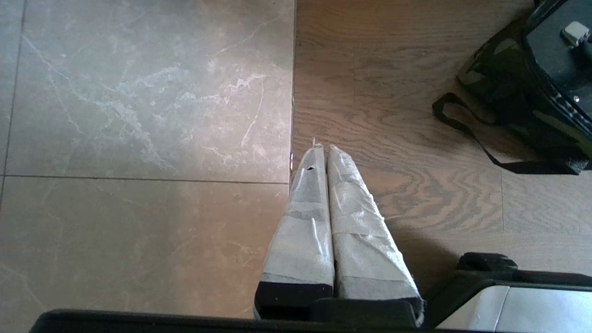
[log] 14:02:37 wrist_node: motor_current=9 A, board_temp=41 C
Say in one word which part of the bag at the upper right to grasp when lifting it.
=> Strap
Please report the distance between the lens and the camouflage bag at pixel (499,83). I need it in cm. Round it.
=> 59 centimeters
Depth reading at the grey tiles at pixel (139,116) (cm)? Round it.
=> 64 centimeters
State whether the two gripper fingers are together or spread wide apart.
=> Close together
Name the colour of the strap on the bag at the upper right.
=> Black
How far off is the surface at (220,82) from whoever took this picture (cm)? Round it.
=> 65 centimeters
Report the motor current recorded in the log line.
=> The motor current was 9 A.
